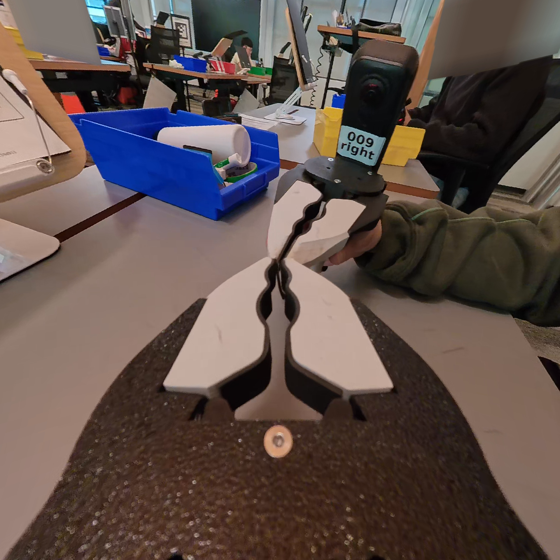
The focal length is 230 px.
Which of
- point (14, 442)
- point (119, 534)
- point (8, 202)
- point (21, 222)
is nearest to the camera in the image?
point (119, 534)

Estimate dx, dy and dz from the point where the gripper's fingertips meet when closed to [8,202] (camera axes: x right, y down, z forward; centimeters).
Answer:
(-41.1, -10.7, 21.4)

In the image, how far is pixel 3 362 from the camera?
0.19m

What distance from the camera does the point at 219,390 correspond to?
0.06 m

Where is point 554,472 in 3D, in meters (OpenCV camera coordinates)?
(0.206, 0.145, 0.176)

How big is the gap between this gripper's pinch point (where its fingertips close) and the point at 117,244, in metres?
0.28

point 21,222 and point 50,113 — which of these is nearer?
point 50,113

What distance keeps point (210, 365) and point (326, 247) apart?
115 mm

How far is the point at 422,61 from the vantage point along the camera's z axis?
261.1 cm

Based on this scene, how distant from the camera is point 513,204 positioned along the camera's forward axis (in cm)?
289.5

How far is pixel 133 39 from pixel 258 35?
3.85m

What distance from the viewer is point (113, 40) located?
3.71m

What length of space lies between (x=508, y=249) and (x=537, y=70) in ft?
2.92

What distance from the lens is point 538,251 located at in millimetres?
252

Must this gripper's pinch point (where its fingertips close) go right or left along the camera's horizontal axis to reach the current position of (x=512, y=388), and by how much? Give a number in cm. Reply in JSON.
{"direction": "right", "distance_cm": 22.2}

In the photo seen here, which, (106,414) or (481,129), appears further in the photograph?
(481,129)

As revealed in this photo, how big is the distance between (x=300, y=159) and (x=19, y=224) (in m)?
0.59

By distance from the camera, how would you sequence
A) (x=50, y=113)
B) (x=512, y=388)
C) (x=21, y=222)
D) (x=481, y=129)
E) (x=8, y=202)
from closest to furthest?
1. (x=512, y=388)
2. (x=50, y=113)
3. (x=21, y=222)
4. (x=8, y=202)
5. (x=481, y=129)

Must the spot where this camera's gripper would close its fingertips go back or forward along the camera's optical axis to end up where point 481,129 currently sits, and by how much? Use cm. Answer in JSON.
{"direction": "forward", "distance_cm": 60.9}

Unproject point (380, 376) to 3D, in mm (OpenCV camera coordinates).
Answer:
(28, 27, 66)

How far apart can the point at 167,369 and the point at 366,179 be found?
213 millimetres

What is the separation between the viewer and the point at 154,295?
258 millimetres

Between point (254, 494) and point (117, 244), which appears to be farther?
point (117, 244)

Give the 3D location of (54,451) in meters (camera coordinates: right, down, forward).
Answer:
(-0.146, 0.112, 0.153)

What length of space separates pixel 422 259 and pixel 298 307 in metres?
0.25

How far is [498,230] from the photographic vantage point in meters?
0.26

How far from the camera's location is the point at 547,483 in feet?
0.56
